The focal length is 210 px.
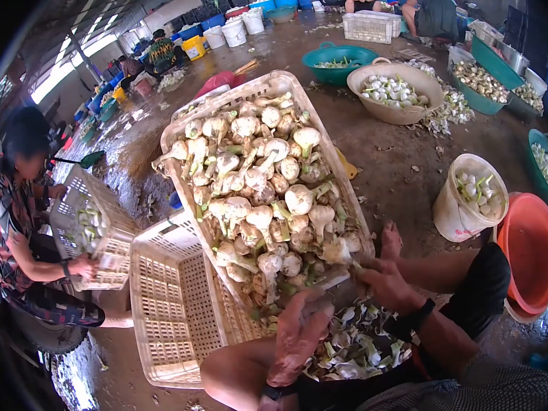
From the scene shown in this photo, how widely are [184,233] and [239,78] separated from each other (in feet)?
4.18

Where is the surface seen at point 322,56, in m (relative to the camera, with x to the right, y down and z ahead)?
(0.356, -1.200, 1.336)

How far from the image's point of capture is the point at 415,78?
0.92 metres

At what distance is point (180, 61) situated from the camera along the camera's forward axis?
2894 mm

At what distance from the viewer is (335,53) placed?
135.2 centimetres

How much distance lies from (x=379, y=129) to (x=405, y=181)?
337 millimetres

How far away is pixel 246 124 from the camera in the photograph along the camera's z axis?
41.7cm

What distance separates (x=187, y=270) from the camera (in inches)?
33.54

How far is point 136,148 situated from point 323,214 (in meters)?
1.71

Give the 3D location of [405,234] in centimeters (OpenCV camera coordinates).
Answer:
(50.2, 11.1, 69.0)

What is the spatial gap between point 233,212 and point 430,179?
2.870ft

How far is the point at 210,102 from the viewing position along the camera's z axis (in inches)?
17.02

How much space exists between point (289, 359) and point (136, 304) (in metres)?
0.59

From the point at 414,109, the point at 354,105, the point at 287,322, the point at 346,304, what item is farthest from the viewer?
the point at 354,105

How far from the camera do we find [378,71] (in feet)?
3.37

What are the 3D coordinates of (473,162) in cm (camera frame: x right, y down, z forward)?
(72.6, -16.9, 49.6)

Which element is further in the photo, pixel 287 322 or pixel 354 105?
pixel 354 105

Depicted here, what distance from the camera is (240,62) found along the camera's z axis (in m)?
2.16

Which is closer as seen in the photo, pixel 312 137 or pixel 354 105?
pixel 312 137

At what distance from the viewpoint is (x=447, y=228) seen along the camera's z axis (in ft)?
1.93

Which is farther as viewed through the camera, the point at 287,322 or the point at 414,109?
the point at 414,109

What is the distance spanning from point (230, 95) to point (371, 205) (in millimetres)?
653

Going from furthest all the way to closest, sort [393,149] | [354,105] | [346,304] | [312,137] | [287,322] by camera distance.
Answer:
[354,105] > [393,149] > [346,304] > [312,137] > [287,322]
